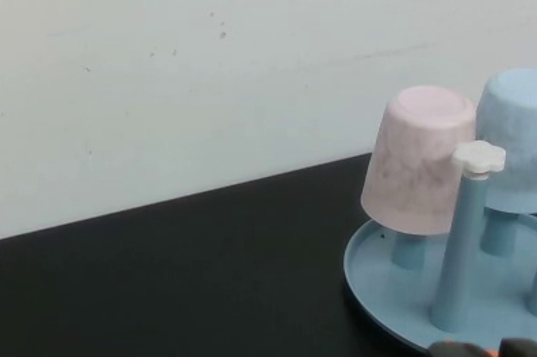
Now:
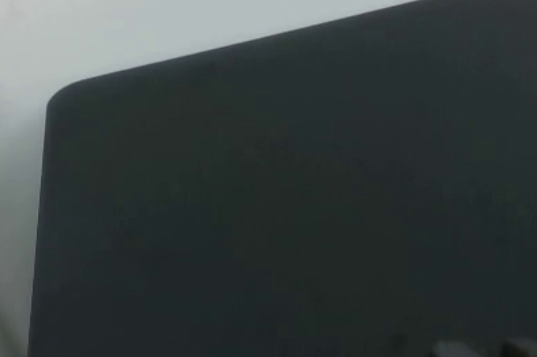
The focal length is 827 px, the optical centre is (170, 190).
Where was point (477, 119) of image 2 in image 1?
[186, 340]
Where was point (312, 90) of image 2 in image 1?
[36, 305]
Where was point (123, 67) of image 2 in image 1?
out of view
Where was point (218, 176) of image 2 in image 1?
out of view
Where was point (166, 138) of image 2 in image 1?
out of view
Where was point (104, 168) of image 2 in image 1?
out of view
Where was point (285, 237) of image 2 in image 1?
out of view
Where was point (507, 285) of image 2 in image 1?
out of view
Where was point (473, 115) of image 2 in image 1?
[183, 335]
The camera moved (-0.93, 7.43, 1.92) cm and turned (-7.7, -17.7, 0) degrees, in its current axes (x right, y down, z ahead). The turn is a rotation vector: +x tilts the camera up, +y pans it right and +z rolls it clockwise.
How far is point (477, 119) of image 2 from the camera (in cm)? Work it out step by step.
Match in image 1: (186, 340)
Lens distortion: small
With the camera's turn undone = (186, 340) rotated by (7.7, 17.7, 0) degrees = (450, 232)
Shift in y = 232 - 119 = 113 px
Pixels from centre = 232 - 190 = 42 px
Depth = (focal length * move down - pixels from centre * move ahead) / shift = (827 * 7.43 - 42 * 1.92) / 113 = (6144.61 - 80.64) / 113 = 6063.97 / 113 = 53.7 cm
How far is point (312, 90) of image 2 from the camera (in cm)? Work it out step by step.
Match in image 1: (36, 305)
Lens distortion: small
With the camera's turn undone = (36, 305) rotated by (7.7, 17.7, 0) degrees = (294, 192)
Shift in y = 192 - 90 = 102 px
Pixels from centre = 192 - 190 = 2 px
Depth = (focal length * move down - pixels from centre * move ahead) / shift = (827 * 7.43 - 2 * 1.92) / 102 = (6144.61 - 3.84) / 102 = 6140.77 / 102 = 60.2 cm
